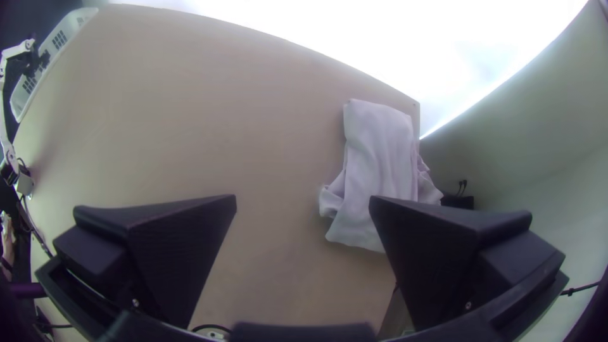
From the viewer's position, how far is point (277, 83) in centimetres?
45.4

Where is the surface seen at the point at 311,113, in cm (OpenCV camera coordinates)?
(1.4, -6.6, 44.5)

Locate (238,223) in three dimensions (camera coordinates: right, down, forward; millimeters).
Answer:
(-110, 129, 333)

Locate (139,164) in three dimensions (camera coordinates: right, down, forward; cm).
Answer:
(-30.9, 3.7, 31.9)

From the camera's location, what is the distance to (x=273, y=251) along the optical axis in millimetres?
329

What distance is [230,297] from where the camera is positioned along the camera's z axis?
280mm

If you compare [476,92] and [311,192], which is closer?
[311,192]

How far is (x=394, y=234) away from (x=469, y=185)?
1.520m

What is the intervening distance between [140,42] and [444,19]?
0.852m

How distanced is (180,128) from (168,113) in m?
0.049

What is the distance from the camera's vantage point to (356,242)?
0.335 metres

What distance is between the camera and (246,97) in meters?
0.423

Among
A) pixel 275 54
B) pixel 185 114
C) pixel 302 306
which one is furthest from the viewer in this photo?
pixel 275 54

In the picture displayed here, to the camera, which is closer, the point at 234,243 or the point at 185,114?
the point at 234,243

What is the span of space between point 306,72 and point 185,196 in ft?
1.198

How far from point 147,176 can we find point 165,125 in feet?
0.343

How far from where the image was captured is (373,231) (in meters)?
0.327

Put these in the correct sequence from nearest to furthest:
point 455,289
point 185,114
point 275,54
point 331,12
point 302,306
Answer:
1. point 455,289
2. point 302,306
3. point 185,114
4. point 275,54
5. point 331,12

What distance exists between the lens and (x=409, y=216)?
0.072m

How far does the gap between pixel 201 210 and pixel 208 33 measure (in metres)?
0.547

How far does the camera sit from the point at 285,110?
1.419 feet

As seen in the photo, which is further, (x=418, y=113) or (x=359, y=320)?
(x=418, y=113)

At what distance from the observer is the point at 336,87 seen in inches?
19.22
